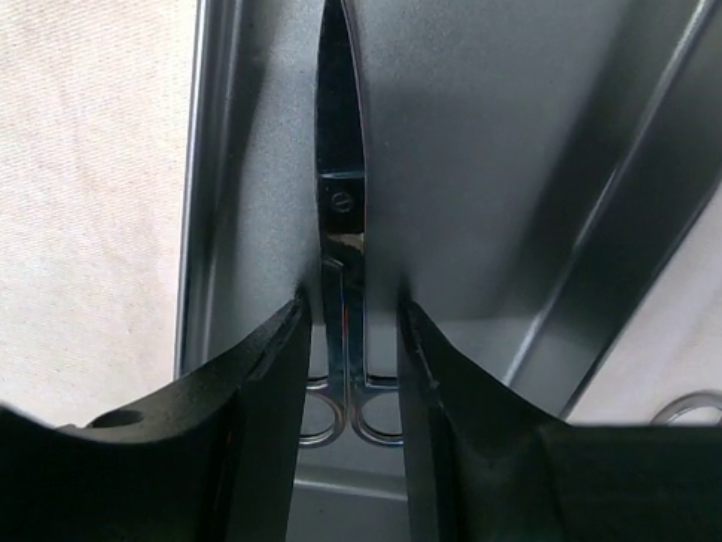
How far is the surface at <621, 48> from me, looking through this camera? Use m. 0.110 m
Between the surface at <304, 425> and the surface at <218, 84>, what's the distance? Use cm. 10.8 cm
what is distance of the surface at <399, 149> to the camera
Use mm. 124 mm
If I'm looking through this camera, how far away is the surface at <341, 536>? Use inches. 7.5 in
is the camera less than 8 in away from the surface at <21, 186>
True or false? true
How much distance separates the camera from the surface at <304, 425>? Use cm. 18.1 cm
